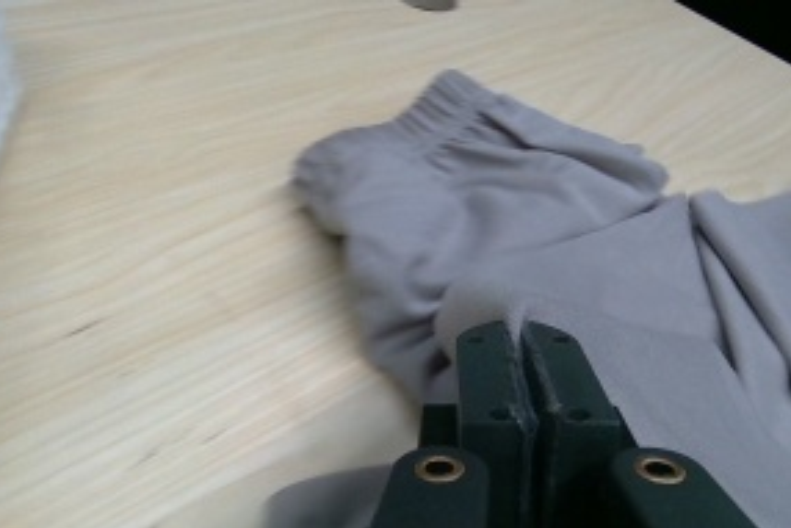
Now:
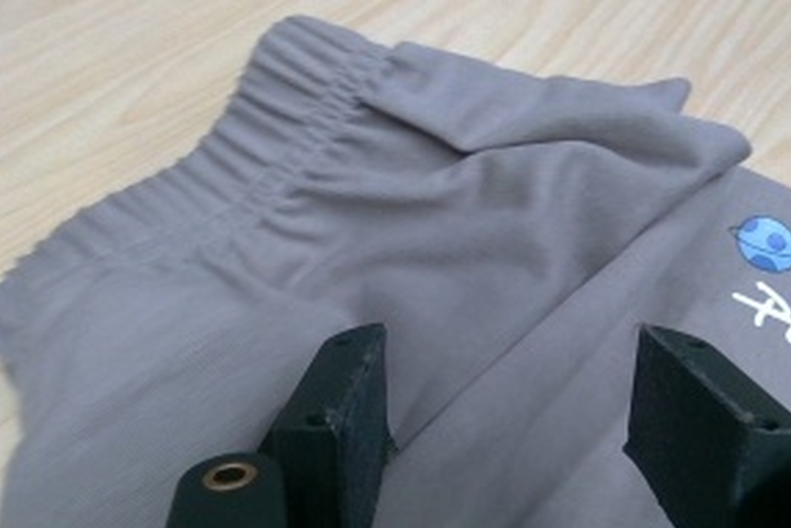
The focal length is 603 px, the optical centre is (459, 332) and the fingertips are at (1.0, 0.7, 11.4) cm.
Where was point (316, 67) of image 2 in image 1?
[462, 93]
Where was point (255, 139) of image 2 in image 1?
[427, 119]
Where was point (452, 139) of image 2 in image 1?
[522, 138]
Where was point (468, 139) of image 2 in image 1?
[530, 141]
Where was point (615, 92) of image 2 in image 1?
[606, 142]
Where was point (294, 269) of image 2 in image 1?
[437, 179]
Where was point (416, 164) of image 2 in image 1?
[504, 145]
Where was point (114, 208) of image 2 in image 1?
[353, 133]
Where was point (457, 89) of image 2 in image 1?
[527, 119]
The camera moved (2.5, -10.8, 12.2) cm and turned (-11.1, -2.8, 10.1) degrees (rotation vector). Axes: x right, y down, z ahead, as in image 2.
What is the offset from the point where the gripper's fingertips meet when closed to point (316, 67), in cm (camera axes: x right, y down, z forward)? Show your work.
In image 1: (462, 93)
Lens distortion: small
With the camera's turn undone = (462, 93) rotated by (11.1, 2.8, -10.1) degrees = (436, -54)
Parallax in y = -54 - 67 = -121 px
Pixels from centre = -54 - 332 = -386 px
Depth = (focal length × move down - pixels from centre × move ahead) / parallax = (603 × (-10.8) - (-386) × 12.2) / (-121) = (-6512.4 - (-4709.2)) / (-121) = -1803.2 / (-121) = 14.9 cm
Right of the camera = (x - centre x) × depth / focal length = (316 - 459) × 14.9 / 603 = -3.5 cm
Down from the camera = (y - centre y) × depth / focal length = (67 - 332) × 14.9 / 603 = -6.5 cm
Offset = (right, down, depth) - fingertips = (-3.5, -6.5, 14.9) - (1.0, 0.7, 11.4) = (-4.5, -7.2, 3.5) cm
Between the fingers? no
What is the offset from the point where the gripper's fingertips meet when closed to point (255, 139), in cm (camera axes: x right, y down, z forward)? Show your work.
In image 1: (427, 119)
Lens distortion: small
With the camera's turn undone = (427, 119) rotated by (11.1, 2.8, -10.1) degrees = (404, -15)
Parallax in y = -15 - 139 = -154 px
Pixels from centre = -15 - 332 = -347 px
Depth = (focal length × move down - pixels from centre × move ahead) / parallax = (603 × (-10.8) - (-347) × 12.2) / (-154) = (-6512.4 - (-4233.4)) / (-154) = -2279 / (-154) = 14.8 cm
Right of the camera = (x - centre x) × depth / focal length = (255 - 459) × 14.8 / 603 = -5.0 cm
Down from the camera = (y - centre y) × depth / focal length = (139 - 332) × 14.8 / 603 = -4.7 cm
Offset = (right, down, depth) - fingertips = (-5.0, -4.7, 14.8) - (1.0, 0.7, 11.4) = (-6.0, -5.4, 3.4) cm
Between the fingers? no
